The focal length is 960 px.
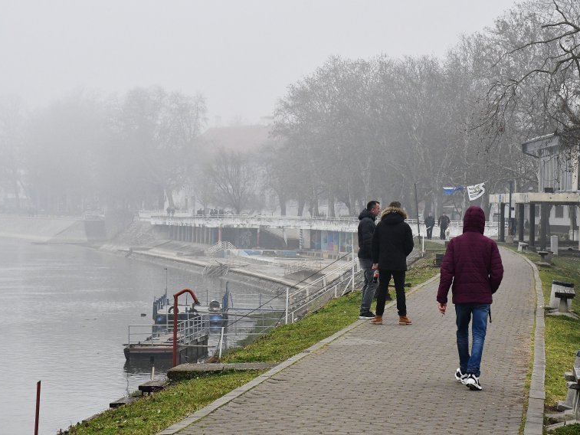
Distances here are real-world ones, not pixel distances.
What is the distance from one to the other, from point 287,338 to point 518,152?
49019 millimetres

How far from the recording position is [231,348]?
119ft

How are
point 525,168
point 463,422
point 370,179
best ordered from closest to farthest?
point 463,422 → point 525,168 → point 370,179

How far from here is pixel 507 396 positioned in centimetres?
987

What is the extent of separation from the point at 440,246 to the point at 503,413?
37.3 metres

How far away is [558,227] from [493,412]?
61.9m

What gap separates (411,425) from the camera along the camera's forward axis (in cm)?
854

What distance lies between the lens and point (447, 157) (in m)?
68.8

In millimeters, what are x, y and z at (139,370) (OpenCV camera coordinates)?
(-5533, 5604, 35088)

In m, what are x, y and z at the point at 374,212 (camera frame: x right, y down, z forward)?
(1.47, -0.09, 16.78)

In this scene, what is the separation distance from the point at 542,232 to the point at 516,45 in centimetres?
1678

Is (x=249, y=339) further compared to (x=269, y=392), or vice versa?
(x=249, y=339)

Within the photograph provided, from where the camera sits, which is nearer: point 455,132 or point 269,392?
point 269,392

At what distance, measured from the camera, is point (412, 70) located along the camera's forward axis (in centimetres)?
7638

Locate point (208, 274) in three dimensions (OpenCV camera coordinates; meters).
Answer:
(-6.69, 4.70, 78.89)

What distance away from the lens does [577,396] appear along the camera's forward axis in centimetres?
889

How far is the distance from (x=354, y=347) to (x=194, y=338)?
26.1 m

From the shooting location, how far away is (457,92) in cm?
7177

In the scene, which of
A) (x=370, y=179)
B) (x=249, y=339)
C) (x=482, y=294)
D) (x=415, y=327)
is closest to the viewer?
(x=482, y=294)

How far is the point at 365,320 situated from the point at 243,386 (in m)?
6.22

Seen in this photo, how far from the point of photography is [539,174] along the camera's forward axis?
2117 inches

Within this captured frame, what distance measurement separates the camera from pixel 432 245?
1866 inches

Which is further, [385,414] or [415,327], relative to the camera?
[415,327]
